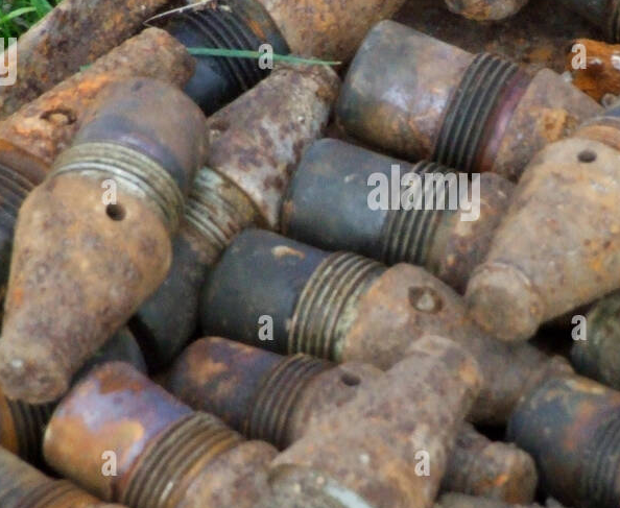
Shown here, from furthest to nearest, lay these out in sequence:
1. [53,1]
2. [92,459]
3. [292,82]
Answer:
[53,1] > [292,82] > [92,459]

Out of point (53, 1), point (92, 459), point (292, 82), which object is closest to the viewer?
point (92, 459)

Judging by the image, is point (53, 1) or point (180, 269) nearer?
point (180, 269)

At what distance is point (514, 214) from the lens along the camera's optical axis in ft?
11.3

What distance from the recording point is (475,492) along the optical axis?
128 inches

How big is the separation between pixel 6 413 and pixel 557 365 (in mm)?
1144

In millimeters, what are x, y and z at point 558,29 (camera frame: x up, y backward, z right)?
(608, -4476, 673)

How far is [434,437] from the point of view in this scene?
124 inches

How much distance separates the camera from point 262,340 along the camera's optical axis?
367cm

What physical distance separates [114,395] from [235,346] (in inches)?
13.2

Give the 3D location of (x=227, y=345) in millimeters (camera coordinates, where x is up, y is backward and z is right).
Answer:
(-198, -3614, -178)

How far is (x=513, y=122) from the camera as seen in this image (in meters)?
3.81

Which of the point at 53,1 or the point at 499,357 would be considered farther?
the point at 53,1

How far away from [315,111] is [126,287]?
0.81 m

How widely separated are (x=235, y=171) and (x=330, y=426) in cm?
91

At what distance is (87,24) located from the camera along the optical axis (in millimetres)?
4101

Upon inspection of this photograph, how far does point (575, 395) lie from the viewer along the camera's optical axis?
131 inches

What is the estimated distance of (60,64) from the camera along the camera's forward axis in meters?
4.06

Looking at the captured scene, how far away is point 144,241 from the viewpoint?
3.47 metres

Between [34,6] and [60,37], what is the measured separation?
0.76 meters

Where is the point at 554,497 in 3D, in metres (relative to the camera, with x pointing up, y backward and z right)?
(-0.49, -3.34, 0.49)

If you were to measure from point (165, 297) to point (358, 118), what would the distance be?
66 centimetres

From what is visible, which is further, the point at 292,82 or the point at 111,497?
the point at 292,82
